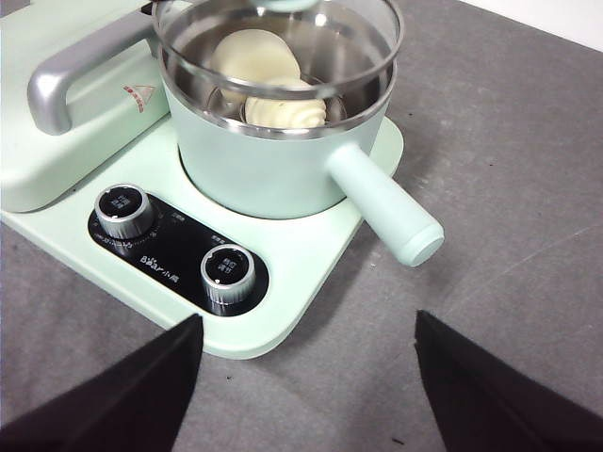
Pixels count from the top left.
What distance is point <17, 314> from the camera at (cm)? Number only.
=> 30.3
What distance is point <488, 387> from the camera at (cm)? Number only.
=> 8.1
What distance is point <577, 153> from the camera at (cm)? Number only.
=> 46.7
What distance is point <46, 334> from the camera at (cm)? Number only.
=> 29.7
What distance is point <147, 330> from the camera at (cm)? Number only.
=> 30.7
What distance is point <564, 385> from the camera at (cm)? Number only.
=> 31.5
